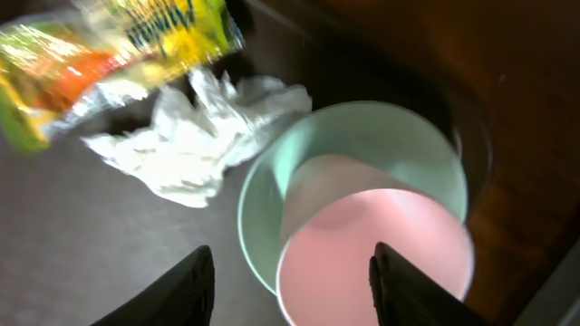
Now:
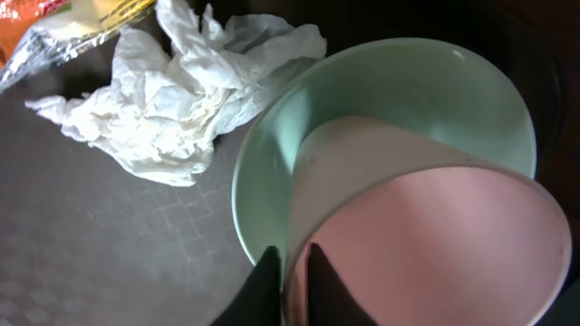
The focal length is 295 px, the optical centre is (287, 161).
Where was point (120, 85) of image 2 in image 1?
[158, 128]
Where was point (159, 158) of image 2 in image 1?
[181, 184]
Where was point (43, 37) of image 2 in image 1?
[101, 92]
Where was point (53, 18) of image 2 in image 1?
[110, 78]
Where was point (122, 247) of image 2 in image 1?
[139, 260]
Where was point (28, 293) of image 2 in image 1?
[52, 301]
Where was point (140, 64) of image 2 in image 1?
[176, 114]
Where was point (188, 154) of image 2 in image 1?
[203, 182]
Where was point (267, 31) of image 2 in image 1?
[269, 91]
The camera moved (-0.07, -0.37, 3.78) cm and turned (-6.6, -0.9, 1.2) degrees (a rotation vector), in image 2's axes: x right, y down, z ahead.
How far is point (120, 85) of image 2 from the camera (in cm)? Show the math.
In image 1: (158, 128)
Lens distortion: small
Without the rotation = (158, 128) rotated by (6.6, 0.9, -1.2) degrees = (160, 96)
Parallax in x = 160 - 120 = 40 px
Pixels from centre = 160 - 287 = -127 px
Depth = (focal length * move right - pixels from centre * move ahead) / parallax = (295 * (-0.07) - (-127) * 3.78) / 40 = (-20.65 - (-480.06)) / 40 = 459.41 / 40 = 11.5 cm
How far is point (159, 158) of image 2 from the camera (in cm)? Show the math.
In image 1: (181, 184)
Lens distortion: small
Without the rotation = (181, 184) rotated by (6.6, 0.9, -1.2) degrees = (187, 152)
Parallax in x = 187 - 159 = 28 px
Pixels from centre = 187 - 287 = -100 px
Depth = (focal length * move right - pixels from centre * move ahead) / parallax = (295 * (-0.07) - (-100) * 3.78) / 28 = (-20.65 - (-378)) / 28 = 357.35 / 28 = 12.8 cm
